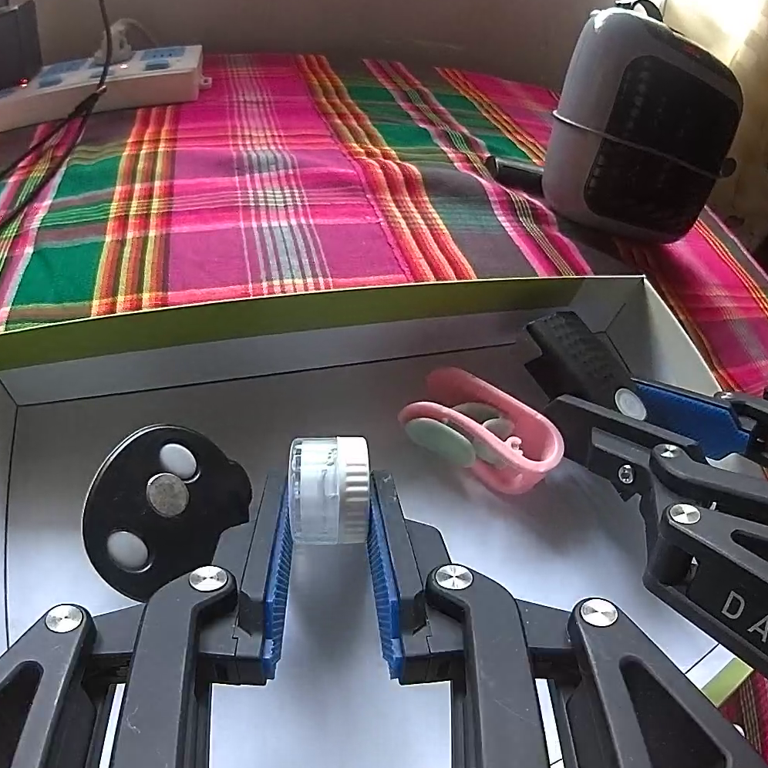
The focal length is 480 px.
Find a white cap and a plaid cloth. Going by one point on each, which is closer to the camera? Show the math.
White cap: pixel (329, 469), depth ≈ 10.6 cm
Plaid cloth: pixel (308, 173), depth ≈ 23.3 cm
Depths: 10.6 < 23.3
Closer: white cap
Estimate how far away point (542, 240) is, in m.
0.228
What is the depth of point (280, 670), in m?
0.101
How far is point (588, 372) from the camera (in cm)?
13.4
